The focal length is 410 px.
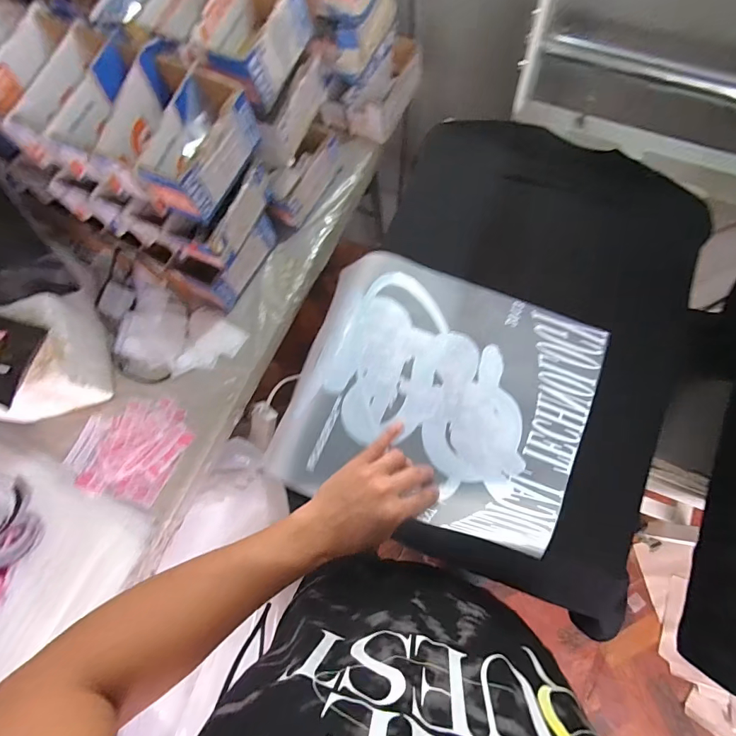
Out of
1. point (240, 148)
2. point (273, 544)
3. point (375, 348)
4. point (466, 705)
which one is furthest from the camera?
point (240, 148)

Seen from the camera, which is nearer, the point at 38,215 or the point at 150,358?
the point at 150,358

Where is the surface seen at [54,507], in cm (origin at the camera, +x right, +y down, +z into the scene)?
(-45.7, 21.0, 64.3)

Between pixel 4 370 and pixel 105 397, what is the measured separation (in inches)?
5.07

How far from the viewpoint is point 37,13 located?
2.033 feet

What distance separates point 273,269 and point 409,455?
418mm

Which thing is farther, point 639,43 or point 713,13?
point 639,43

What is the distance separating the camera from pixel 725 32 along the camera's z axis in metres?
0.60

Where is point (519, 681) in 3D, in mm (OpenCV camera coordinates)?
(113, 233, 281)

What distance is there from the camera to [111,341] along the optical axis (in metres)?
0.72

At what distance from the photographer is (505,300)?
528 mm

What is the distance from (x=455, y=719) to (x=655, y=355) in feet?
1.54

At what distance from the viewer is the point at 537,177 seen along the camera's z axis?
1.917 ft

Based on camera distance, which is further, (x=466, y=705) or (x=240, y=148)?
(x=240, y=148)

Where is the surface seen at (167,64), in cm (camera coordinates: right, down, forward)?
(-25.1, -38.3, 58.3)

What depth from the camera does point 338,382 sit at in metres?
0.52

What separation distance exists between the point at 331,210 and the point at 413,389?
0.41 m

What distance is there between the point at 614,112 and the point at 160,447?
1.00 meters

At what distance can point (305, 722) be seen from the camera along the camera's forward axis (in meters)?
0.21

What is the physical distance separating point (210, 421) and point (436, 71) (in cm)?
80.7

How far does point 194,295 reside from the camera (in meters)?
0.71

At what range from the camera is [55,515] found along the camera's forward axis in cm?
64.0

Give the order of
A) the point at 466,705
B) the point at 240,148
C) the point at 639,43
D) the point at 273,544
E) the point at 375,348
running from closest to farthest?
1. the point at 466,705
2. the point at 273,544
3. the point at 375,348
4. the point at 240,148
5. the point at 639,43
